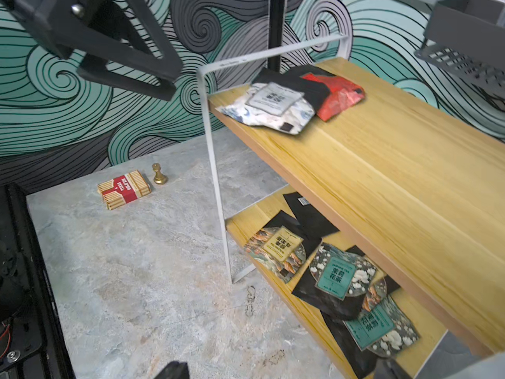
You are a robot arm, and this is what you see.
### If the gripper stays put, must the red bag at pixel (346, 93) move to the right to align with it?
1: No
2: Yes
1

### Advancing 4 in: do the gripper fingertips pass the red bag at pixel (346, 93)?
1: No
2: Yes
1

### Considering only vertical motion in the image, which direction moves the gripper toward the white barcode sticker at pixel (273, 98)?
1: down
2: up
2

